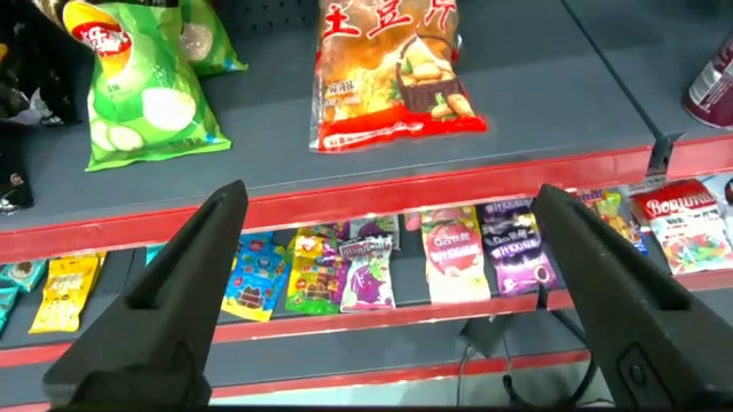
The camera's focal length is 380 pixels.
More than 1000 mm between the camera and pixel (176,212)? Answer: no
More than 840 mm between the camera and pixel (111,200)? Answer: no
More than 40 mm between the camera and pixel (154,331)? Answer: yes
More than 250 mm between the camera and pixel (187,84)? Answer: yes
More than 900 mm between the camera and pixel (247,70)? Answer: no
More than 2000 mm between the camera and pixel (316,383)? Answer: no
